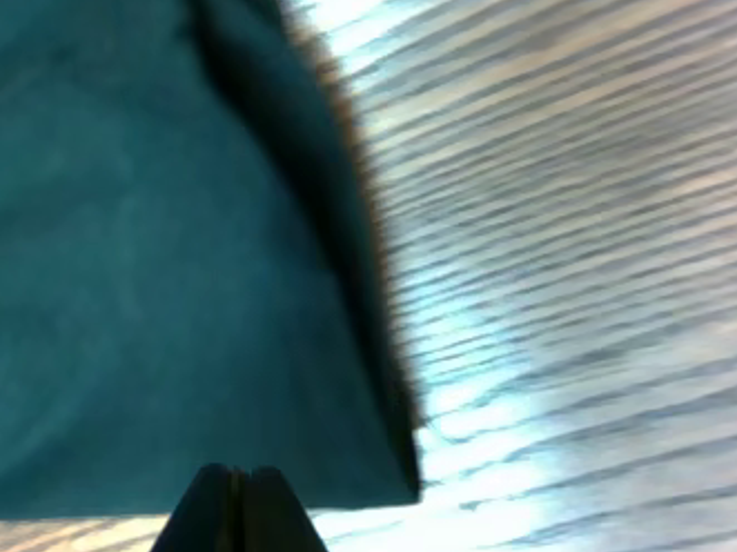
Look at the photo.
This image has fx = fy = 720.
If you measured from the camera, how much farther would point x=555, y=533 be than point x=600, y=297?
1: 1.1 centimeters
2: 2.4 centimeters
2: 2.4 centimeters
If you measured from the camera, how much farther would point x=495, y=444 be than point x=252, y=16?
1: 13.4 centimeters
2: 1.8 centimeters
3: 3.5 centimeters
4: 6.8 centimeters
3: 3.5 centimeters
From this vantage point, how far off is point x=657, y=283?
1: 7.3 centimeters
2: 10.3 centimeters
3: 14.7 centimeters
3: 14.7 centimeters
